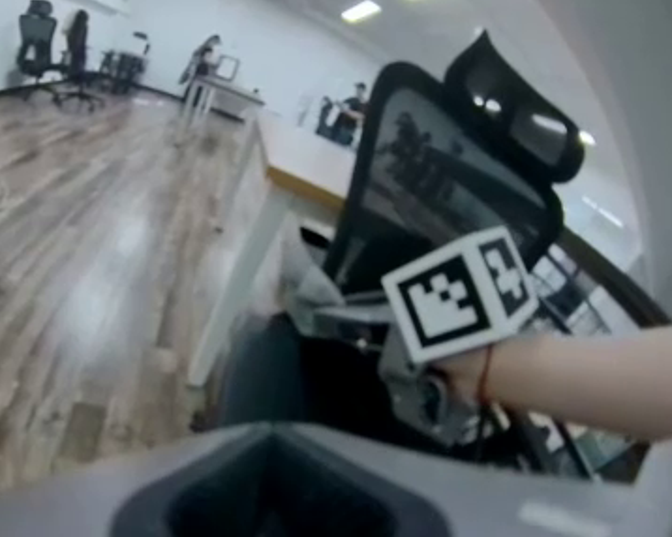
Question: In this picture, how far from the camera is point 72,246?
Answer: 0.9 m

Question: Need to know the nearer one: point 81,107 or point 305,173.
Answer: point 305,173

Question: How far is point 305,173 away from point 81,107?
Answer: 3.7 m

